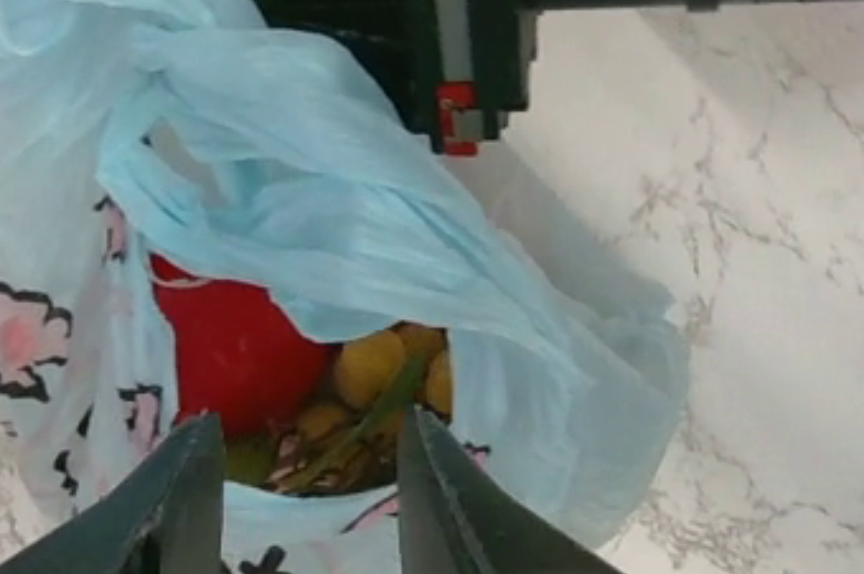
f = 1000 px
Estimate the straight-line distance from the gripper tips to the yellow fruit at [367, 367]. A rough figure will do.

25 centimeters

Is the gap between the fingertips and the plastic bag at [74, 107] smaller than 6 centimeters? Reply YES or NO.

NO

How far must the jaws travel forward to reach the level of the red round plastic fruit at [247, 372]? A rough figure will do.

15 centimeters

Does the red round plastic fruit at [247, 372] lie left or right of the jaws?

left

